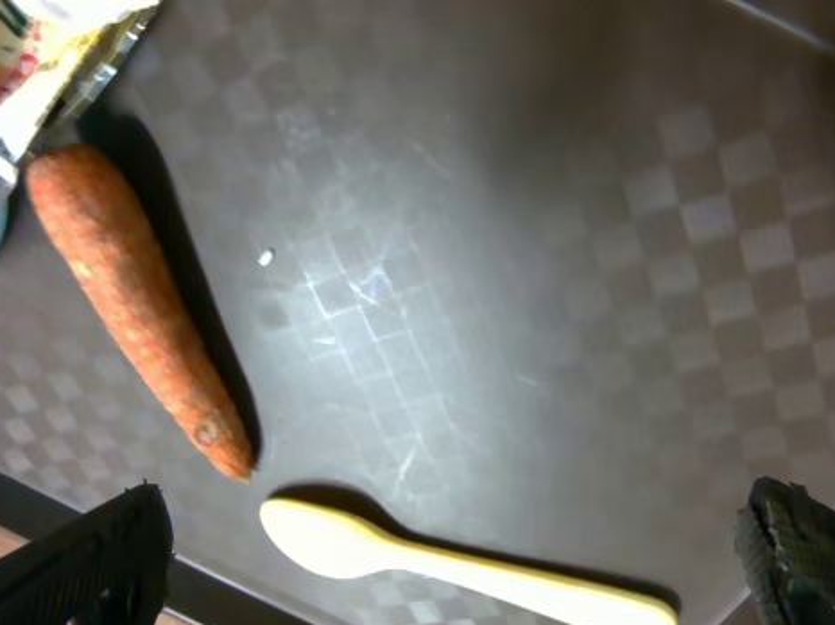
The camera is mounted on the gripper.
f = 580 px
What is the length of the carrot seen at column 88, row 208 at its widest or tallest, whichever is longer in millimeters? roughly 119 mm
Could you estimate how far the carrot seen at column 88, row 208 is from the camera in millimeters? roughly 165 mm
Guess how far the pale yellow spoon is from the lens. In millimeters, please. roughly 222 mm
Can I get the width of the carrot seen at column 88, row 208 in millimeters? roughly 23 mm
